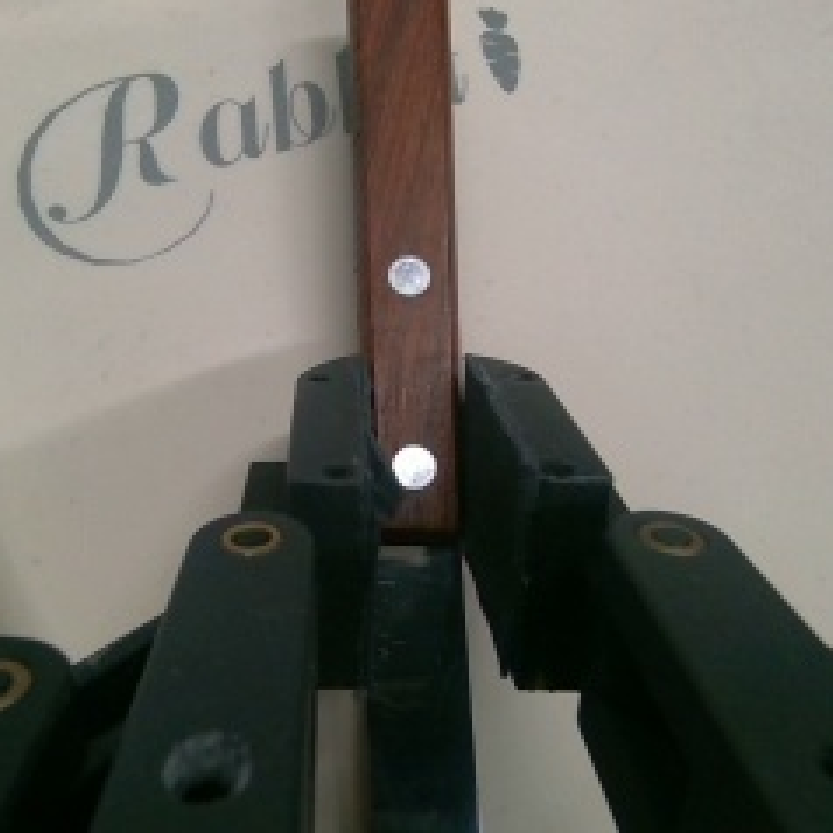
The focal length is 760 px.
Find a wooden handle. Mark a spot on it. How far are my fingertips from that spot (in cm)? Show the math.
Where the fingertips would meet: at (404, 426), depth ≈ 11.2 cm
Wooden handle: at (400, 229), depth ≈ 9.5 cm
Forward = object depth - fingertip depth = 9.5 - 11.2 = -1.7 cm
Right of the fingertips ≈ -0.2 cm
Down from the fingertips ≈ -2.5 cm
Total distance = √(forward² + right² + down²) = √((-1.7)² + (-0.2)² + (-2.5)²) = 3.0 cm
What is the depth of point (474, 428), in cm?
9.2
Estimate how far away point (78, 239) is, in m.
0.11
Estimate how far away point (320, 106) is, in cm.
13.2
